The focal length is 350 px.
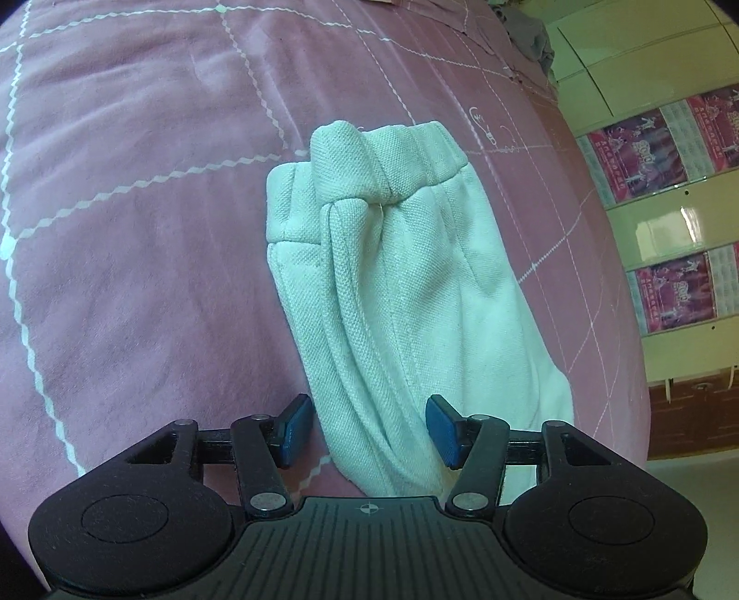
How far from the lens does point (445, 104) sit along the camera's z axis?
31.3 centimetres

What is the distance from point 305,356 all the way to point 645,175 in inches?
74.02

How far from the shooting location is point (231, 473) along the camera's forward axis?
117mm

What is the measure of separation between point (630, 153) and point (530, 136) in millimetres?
1339

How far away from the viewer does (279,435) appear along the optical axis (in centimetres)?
10.2

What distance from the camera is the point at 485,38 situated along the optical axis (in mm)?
486

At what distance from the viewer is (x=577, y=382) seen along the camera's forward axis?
0.386 metres

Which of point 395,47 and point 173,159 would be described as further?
point 395,47

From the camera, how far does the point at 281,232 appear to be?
14.8 centimetres

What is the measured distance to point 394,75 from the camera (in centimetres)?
26.3

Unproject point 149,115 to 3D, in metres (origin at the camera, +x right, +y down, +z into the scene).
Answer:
(-0.103, -0.095, 0.117)

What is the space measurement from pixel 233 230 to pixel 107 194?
0.195 feet

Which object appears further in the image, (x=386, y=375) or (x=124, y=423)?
(x=386, y=375)

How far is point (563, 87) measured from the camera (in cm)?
125.9

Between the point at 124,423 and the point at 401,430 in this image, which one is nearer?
the point at 124,423

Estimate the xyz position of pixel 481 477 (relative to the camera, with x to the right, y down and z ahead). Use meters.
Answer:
(0.025, 0.036, 0.071)

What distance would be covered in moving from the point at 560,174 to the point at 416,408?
61.7 centimetres
